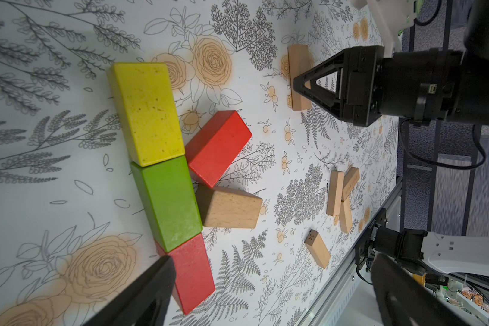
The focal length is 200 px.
(1) Left of the end effector or right of it, where's the green block at pixel <163, 179>?
Solution: Easy: left.
(2) Under 20 inches from my fingertips to the tan arm block at pixel <352, 176>?
Solution: Yep
(3) find the forward offset of the red arm block at pixel <222, 138> from the fingertips along the gripper's pointing direction
Solution: 3.6 inches in the pointing direction.
(4) Going by the picture from the wrist, should the gripper shift up or shift down to point at the red arm block at pixel <222, 138>?
Solution: Move up in the image.
